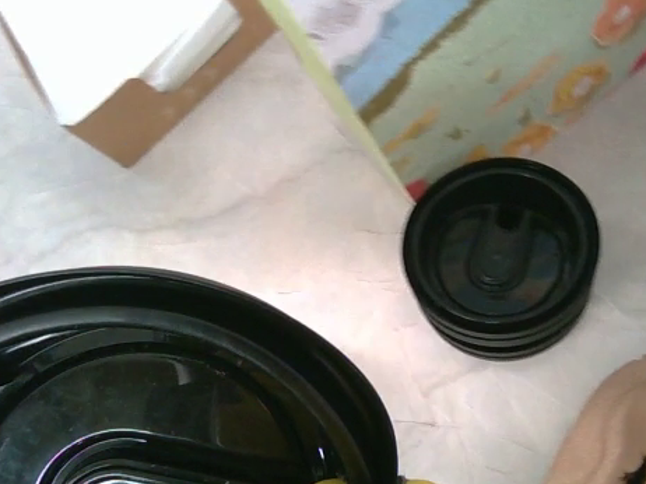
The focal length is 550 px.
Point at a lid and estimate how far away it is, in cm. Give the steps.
Location: (502, 235)
Endpoints: (501, 158), (501, 358)
Size in pixels = 358 − 158 = 200 px
True size ≈ 9.7 cm
Depth = focal length × true size ÷ size in pixels = 550 × 9.7 ÷ 200 = 26.7 cm
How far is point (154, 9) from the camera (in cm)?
38.4
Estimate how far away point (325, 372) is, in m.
0.083
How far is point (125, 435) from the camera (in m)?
0.099
